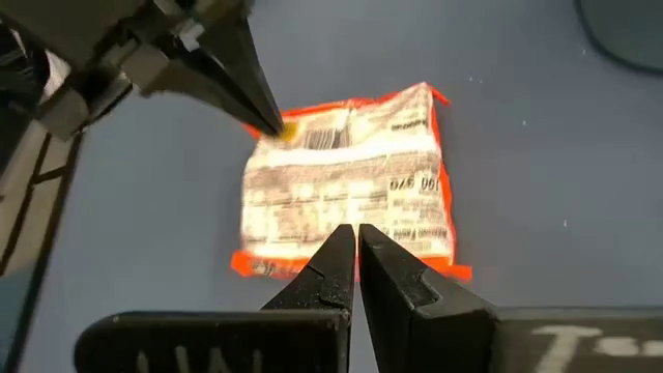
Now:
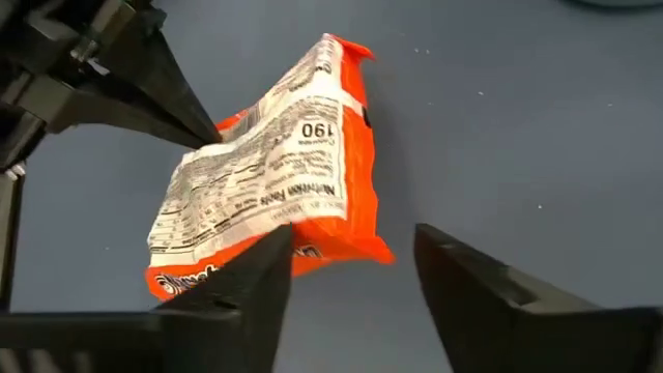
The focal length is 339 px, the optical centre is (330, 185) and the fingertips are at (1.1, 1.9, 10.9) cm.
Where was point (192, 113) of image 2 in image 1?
[264, 99]
